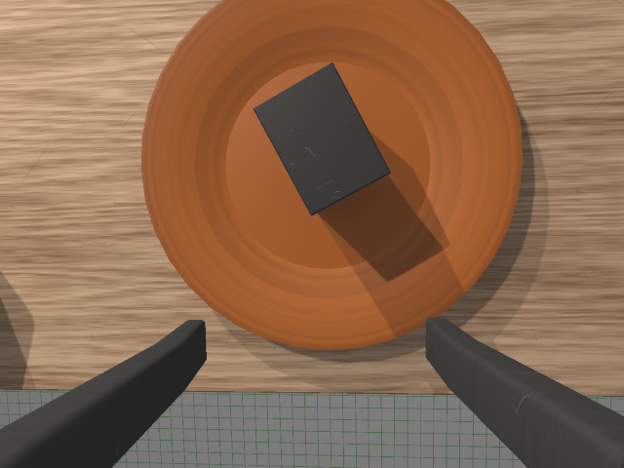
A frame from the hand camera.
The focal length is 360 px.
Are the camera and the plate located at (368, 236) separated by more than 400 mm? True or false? False
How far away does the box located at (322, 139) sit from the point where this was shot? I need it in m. Roughly 0.178 m
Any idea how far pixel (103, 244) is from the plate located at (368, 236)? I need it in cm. Roughly 19.2 cm
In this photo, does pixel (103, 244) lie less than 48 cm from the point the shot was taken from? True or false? True
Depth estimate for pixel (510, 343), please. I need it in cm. Roughly 24.7 cm
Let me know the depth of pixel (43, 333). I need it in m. Roughly 0.269 m
